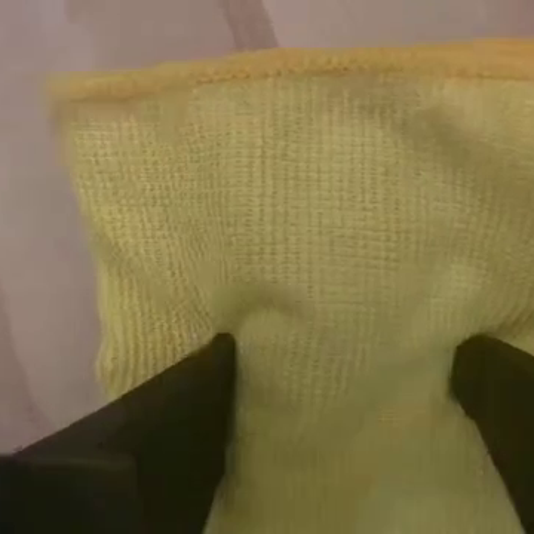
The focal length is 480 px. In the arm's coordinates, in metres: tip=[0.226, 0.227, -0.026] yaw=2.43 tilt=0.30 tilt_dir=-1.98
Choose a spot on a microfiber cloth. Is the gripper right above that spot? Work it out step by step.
Microfiber cloth: at (427, 236)
Spot straight below the gripper: (355, 351)
Gap right in the picture: about 0.013 m
Gap up in the picture: about 0.026 m
Picture right, in the arm's axes = (cos(yaw), sin(yaw)) = (cos(2.43), sin(2.43)) = (-0.757, 0.653)
Picture up, in the arm's axes = (-sin(yaw), cos(yaw)) = (-0.653, -0.757)
Move = gap right * picture right + gap up * picture up = 0.013 * (-0.757, 0.653) + 0.026 * (-0.653, -0.757) = (-0.027, -0.011) m
New position = tip + move = (0.226, 0.227) + (-0.027, -0.011) = (0.199, 0.216) m
Distance to move = sqrt((-0.027)^2 + (-0.011)^2) = 0.029 m
Lined up (within 0.02 m)? 0.029 >= 0.02, so no
